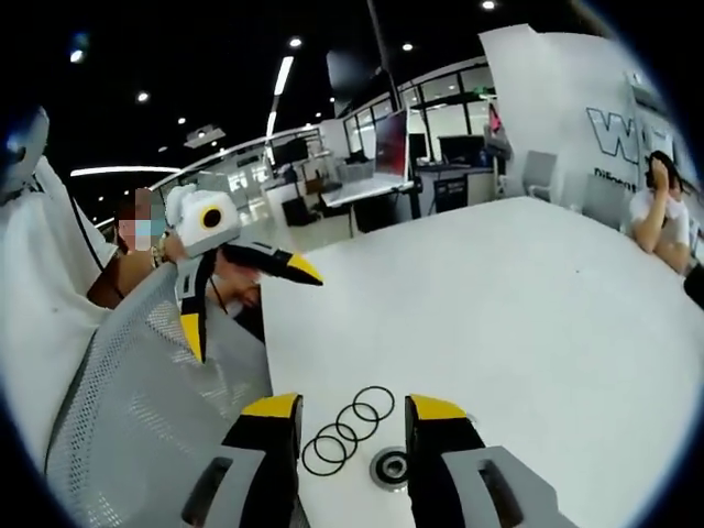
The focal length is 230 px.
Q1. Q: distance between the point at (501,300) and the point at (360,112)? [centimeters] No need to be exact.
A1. 560 cm

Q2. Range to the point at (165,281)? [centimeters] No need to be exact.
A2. 23 cm

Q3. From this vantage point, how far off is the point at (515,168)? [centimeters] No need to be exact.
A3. 178 cm

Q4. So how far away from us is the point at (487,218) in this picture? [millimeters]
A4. 636 mm

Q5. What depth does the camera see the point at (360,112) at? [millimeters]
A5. 4339 mm

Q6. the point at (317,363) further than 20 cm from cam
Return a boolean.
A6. True

